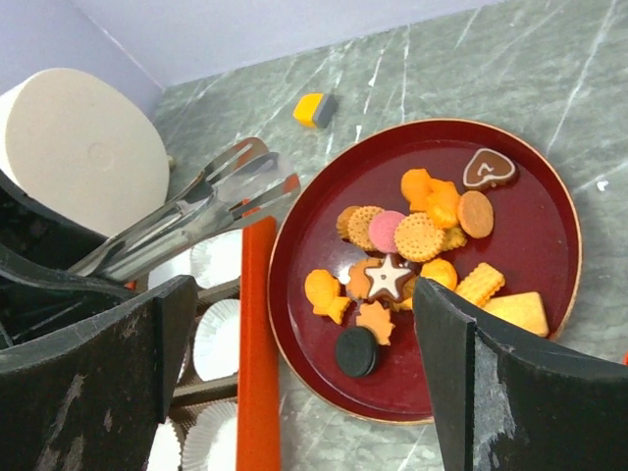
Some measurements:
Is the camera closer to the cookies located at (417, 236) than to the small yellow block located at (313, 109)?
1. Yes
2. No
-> 1
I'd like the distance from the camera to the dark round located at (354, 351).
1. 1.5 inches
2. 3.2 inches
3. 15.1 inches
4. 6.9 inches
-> 3
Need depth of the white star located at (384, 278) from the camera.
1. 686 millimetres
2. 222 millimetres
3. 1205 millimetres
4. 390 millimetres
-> 4
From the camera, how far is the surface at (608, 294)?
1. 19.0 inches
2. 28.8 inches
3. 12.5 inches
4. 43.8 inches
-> 3
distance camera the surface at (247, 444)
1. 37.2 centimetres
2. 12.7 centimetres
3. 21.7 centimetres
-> 1
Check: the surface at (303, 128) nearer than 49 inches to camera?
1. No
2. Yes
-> 2
